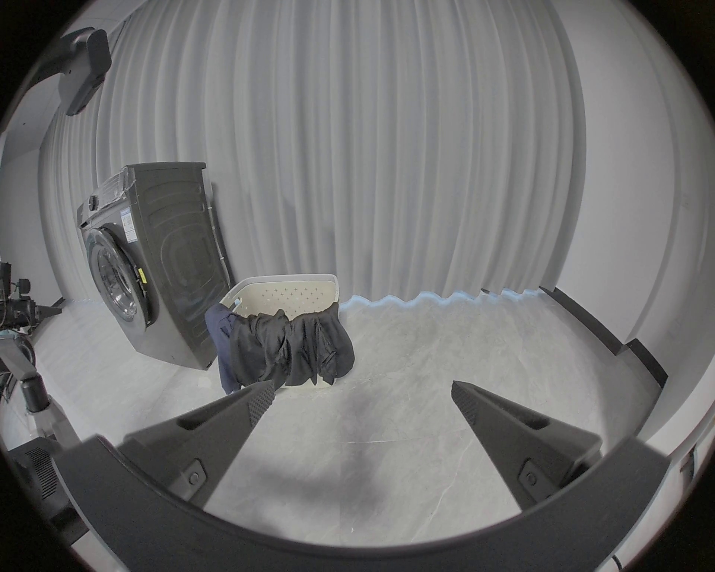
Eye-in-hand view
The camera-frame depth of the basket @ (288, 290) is 72.3cm.
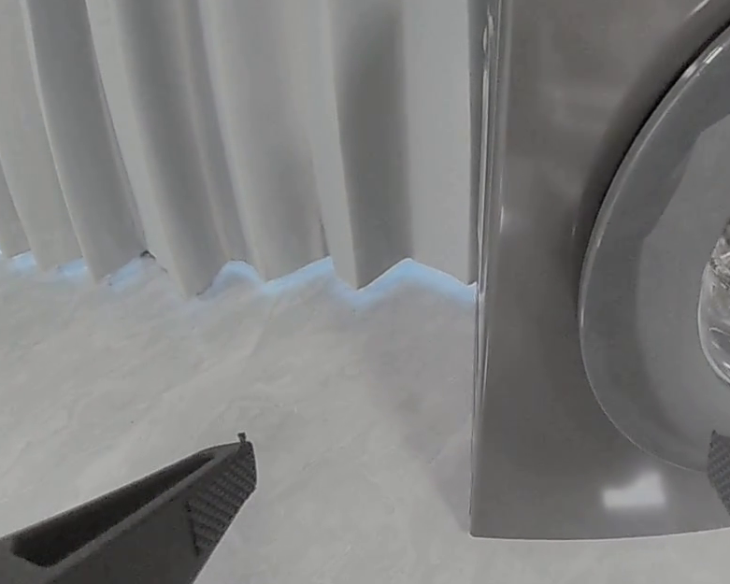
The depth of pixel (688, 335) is 30.6cm.
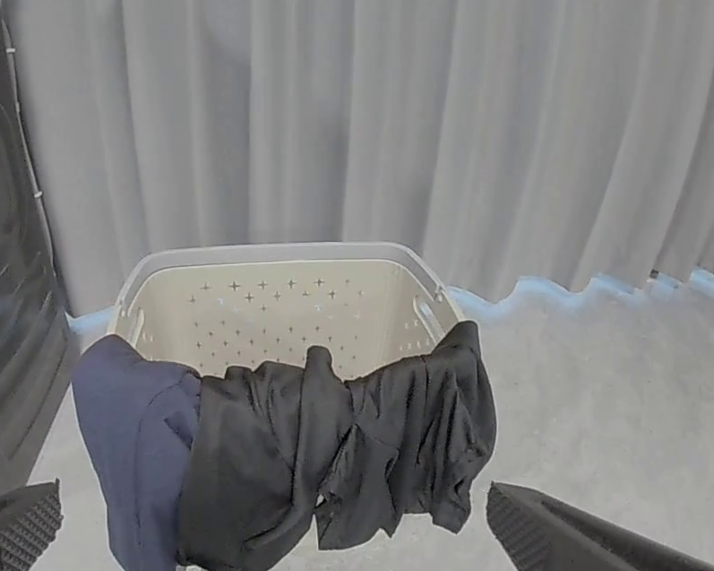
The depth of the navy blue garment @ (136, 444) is 37.6cm.
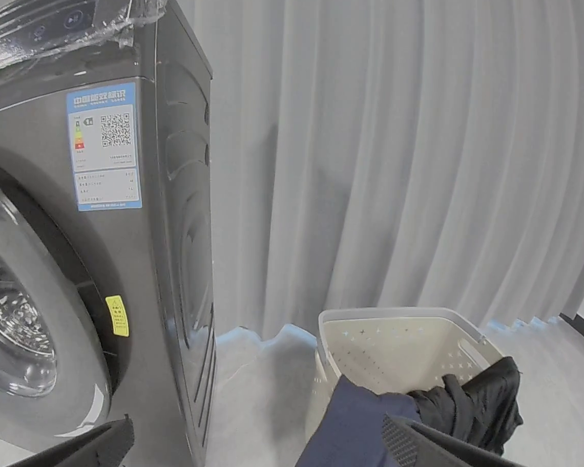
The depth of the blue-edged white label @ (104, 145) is 19.8cm.
